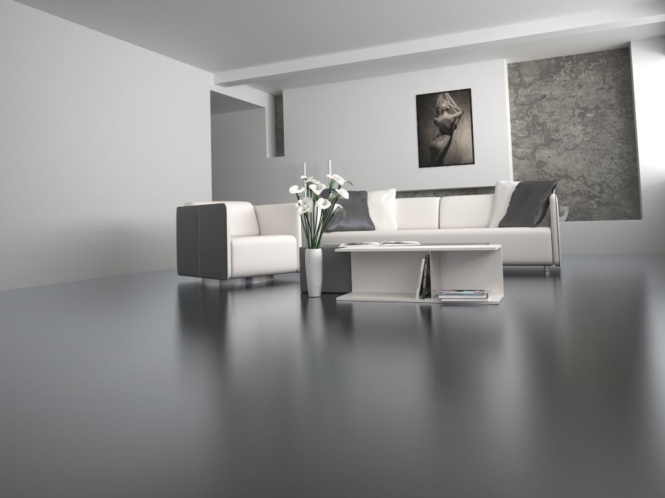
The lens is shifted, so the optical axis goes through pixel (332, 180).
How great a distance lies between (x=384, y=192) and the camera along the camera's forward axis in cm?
602

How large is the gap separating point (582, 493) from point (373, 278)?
274cm

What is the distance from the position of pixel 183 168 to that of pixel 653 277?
5065 millimetres

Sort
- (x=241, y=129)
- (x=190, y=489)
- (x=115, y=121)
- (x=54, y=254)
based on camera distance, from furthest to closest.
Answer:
(x=241, y=129) → (x=115, y=121) → (x=54, y=254) → (x=190, y=489)

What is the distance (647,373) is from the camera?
5.69ft

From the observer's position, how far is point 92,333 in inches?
105

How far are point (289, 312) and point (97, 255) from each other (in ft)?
10.9

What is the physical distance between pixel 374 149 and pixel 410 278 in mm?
4511

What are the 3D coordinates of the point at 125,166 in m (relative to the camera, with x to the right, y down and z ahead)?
(-2.20, -0.15, 6.09)

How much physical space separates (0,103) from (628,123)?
676 cm

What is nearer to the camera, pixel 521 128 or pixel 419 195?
pixel 521 128

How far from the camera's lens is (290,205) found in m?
5.04

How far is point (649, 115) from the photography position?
663 cm

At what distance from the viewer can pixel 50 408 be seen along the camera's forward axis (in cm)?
157

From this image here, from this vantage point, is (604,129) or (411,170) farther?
(411,170)

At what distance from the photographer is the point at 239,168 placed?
29.3 ft

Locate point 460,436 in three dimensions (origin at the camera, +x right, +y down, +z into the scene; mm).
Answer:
(286, 575, 1281)

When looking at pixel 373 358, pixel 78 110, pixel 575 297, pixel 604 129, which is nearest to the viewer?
pixel 373 358

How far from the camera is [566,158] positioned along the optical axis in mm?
7240

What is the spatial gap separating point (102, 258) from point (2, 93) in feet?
5.98

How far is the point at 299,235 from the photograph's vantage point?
16.3ft

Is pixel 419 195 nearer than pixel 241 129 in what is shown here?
Yes

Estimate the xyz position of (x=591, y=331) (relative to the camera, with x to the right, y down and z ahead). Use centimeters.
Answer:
(108, 63, 238)
